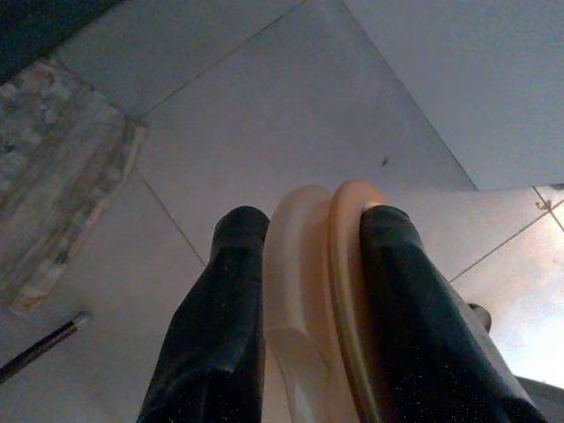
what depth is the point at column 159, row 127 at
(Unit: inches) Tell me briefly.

Roughly 26.6 in.

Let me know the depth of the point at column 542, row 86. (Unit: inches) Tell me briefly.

Looks like 15.2 in.

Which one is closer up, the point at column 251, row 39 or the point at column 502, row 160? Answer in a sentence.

Pretty sure it's the point at column 502, row 160.

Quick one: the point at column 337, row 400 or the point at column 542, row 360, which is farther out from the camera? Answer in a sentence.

The point at column 542, row 360 lies farther out.

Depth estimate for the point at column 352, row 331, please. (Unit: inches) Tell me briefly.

Approximately 2.4 in.

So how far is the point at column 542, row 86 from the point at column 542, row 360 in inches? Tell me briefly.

Roughly 20.0 in in a straight line.

